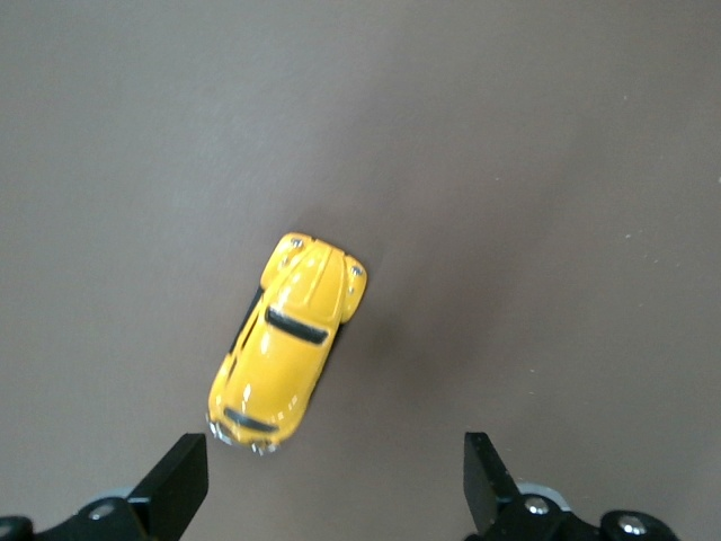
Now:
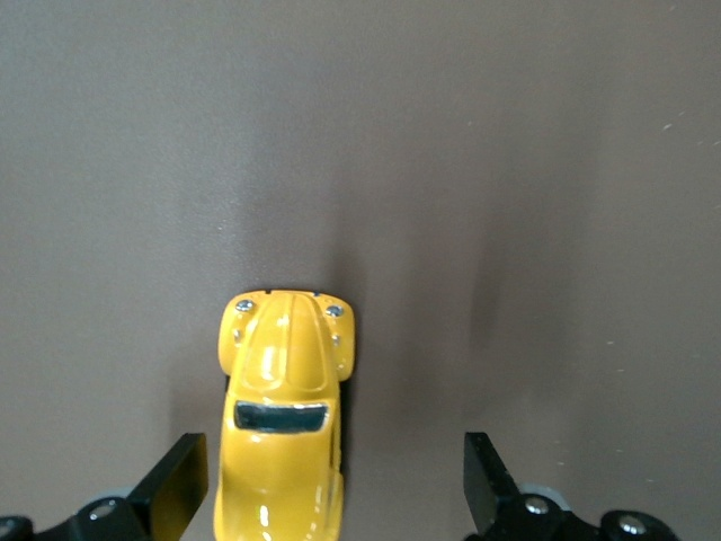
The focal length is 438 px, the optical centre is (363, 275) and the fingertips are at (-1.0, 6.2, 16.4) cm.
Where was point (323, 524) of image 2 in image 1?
[289, 419]
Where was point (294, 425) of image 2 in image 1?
[303, 336]
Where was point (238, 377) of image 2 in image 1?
[274, 290]
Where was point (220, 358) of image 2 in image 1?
[263, 275]
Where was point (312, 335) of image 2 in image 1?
[336, 281]
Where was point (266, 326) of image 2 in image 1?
[307, 263]
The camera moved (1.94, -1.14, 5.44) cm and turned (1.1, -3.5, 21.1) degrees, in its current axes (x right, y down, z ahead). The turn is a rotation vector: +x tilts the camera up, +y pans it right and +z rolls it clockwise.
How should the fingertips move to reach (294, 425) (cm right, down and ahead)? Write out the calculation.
In image 1: (303, 336)
Lens distortion: small
With the camera's turn undone = (303, 336) rotated by (-1.1, 3.5, -21.1) degrees = (357, 357)
Parallax in y = 357 − 425 = -68 px
Pixels from centre = 357 − 275 = 82 px
Depth = (focal length × move down − pixels from centre × move ahead) ÷ parallax = (438 × (-1.14) − 82 × 5.44) ÷ (-68) = (-499.32 − 446.08) ÷ (-68) = -945.4 ÷ (-68) = 13.9 cm
Right of the camera = (x − centre x) × depth ÷ focal length = (294 − 363) × 13.9 ÷ 438 = -2.2 cm
Down from the camera = (y − centre y) × depth ÷ focal length = (425 − 275) × 13.9 ÷ 438 = 4.8 cm
Offset = (right, down, depth) − fingertips = (-2.2, 4.8, 13.9) − (-1.0, 6.2, 16.4) = (-1.2, -1.4, -2.5) cm
Between the fingers? maybe
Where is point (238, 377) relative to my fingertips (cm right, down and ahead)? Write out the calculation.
In image 1: (274, 290)
Lens distortion: small
With the camera's turn undone = (274, 290) rotated by (-1.1, 3.5, -21.1) degrees = (314, 324)
Parallax in x = 314 − 238 = 76 px
Pixels from centre = 314 − 363 = -49 px
Depth = (focal length × move right − pixels from centre × move ahead) ÷ parallax = (438 × 1.94 − (-49) × 5.44) ÷ 76 = (849.72 − (-266.56)) ÷ 76 = 1116.28 ÷ 76 = 14.7 cm
Right of the camera = (x − centre x) × depth ÷ focal length = (238 − 363) × 14.7 ÷ 438 = -4.2 cm
Down from the camera = (y − centre y) × depth ÷ focal length = (377 − 275) × 14.7 ÷ 438 = 3.4 cm
Offset = (right, down, depth) − fingertips = (-4.2, 3.4, 14.7) − (-1.0, 6.2, 16.4) = (-3.2, -2.8, -1.7) cm
Between the fingers? no
